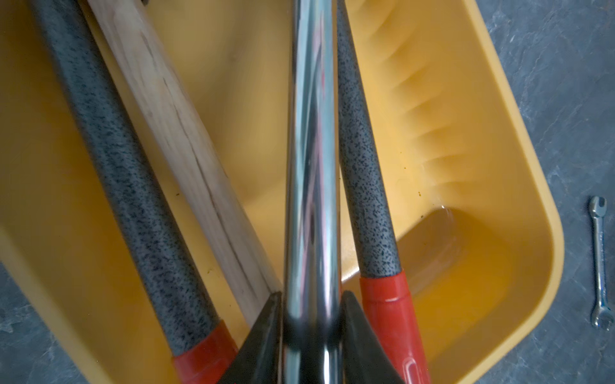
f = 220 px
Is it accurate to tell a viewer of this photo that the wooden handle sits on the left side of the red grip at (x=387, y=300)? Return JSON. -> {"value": "yes"}
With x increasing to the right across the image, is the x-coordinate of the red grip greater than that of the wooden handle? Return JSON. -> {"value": "yes"}
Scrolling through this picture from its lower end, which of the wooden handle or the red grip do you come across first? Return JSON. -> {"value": "the red grip"}
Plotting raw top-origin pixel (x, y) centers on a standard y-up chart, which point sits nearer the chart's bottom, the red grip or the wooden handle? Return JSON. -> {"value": "the wooden handle"}
